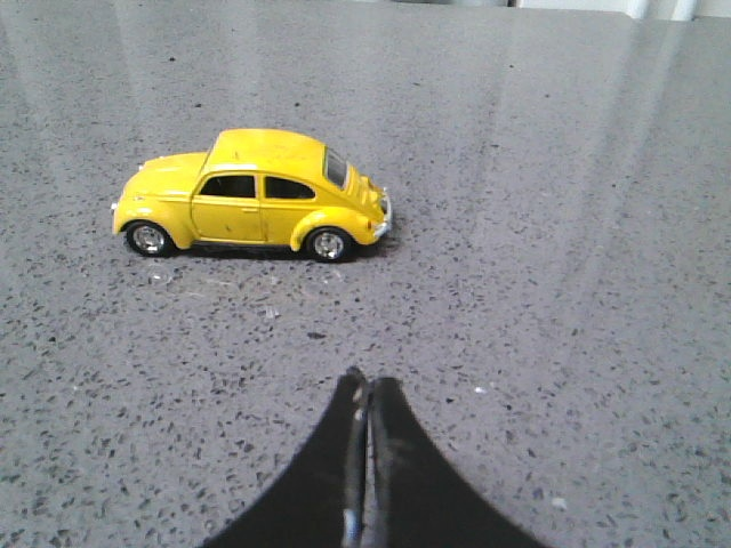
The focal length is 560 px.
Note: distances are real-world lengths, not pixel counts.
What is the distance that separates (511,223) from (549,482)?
0.129 meters

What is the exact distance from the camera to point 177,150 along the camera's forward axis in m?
0.297

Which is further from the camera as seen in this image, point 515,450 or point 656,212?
point 656,212

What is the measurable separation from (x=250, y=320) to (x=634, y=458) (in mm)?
127

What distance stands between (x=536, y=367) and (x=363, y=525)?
102 mm

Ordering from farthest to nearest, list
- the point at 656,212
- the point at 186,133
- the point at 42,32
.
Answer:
the point at 42,32 > the point at 186,133 > the point at 656,212

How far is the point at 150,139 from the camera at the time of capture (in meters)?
0.304

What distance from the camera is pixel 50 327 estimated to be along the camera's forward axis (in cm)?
18.9

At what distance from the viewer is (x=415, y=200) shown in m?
0.266

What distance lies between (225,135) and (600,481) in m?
0.178

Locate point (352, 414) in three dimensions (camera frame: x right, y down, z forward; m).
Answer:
(-0.003, 0.026, 0.094)

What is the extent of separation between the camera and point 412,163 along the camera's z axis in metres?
0.297

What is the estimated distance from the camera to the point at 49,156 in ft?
0.930

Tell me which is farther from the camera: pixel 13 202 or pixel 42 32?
pixel 42 32

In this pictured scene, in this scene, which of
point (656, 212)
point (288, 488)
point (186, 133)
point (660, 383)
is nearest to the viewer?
point (288, 488)

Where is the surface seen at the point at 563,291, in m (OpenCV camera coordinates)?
(0.075, 0.011, 0.216)

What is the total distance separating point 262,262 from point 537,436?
12.1 centimetres

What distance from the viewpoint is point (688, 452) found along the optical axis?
160 millimetres

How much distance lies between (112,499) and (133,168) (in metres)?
0.181

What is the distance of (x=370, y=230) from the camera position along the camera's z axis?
221 millimetres

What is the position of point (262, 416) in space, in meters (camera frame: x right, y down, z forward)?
(-0.031, 0.045, 0.164)

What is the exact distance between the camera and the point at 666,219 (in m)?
0.262

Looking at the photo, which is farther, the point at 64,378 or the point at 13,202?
the point at 13,202
